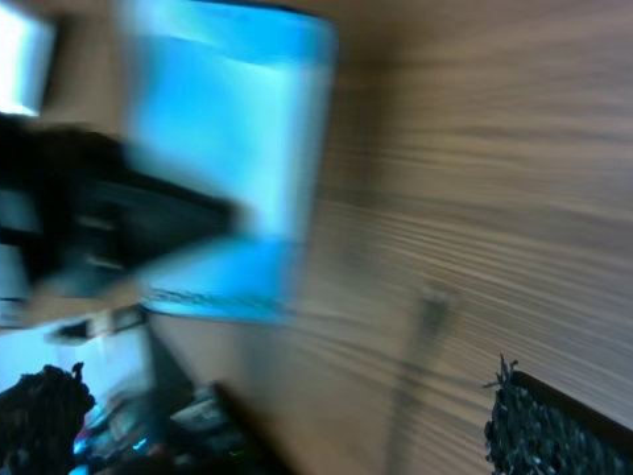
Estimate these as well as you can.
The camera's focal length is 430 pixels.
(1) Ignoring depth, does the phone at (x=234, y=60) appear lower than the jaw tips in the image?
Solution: No
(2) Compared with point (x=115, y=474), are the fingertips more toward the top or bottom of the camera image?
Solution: Top
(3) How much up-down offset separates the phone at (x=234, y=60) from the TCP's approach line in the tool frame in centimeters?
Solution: Up 6.4 cm
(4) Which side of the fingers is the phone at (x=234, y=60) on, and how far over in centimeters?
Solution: Left 2.5 cm
